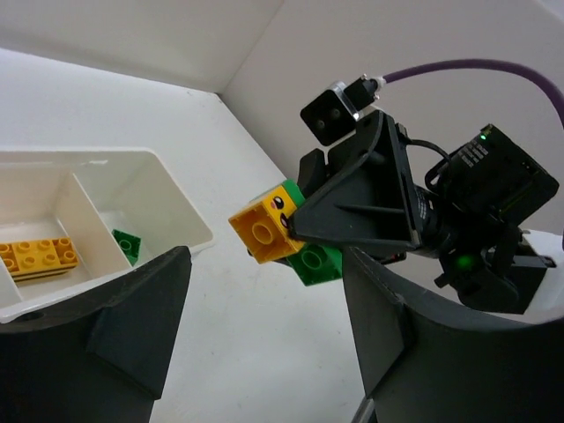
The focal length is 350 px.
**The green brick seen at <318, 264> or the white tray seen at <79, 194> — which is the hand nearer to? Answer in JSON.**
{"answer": "green brick"}

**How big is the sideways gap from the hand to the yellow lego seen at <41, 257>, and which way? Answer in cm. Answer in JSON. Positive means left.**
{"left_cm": 20.9}

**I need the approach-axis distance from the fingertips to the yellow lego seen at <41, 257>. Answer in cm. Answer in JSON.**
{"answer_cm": 8.1}

